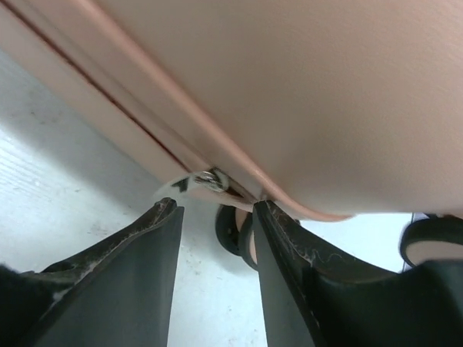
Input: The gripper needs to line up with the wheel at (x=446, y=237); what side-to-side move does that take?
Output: right: 10.5 cm
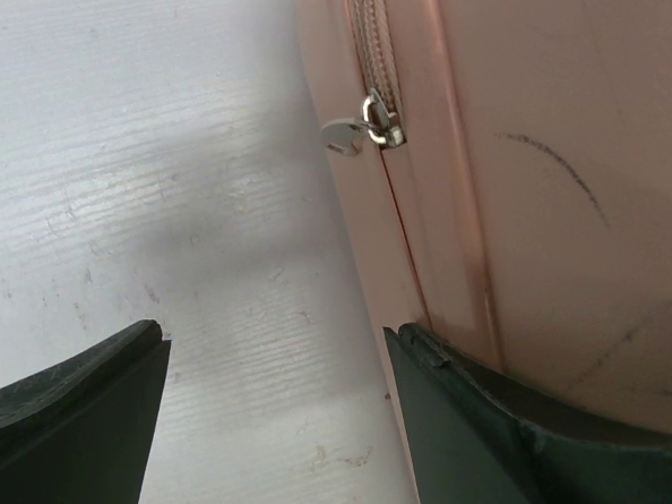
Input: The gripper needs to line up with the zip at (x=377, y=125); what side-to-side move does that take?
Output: right: 2.7 cm
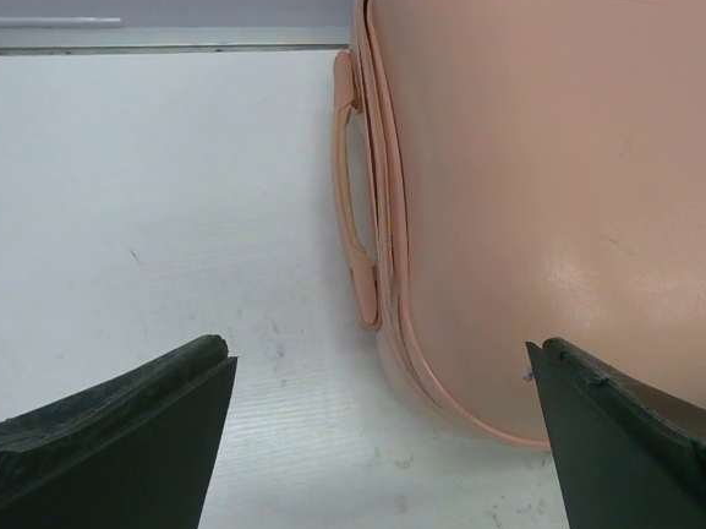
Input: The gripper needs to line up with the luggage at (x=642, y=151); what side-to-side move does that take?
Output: right: 11.9 cm
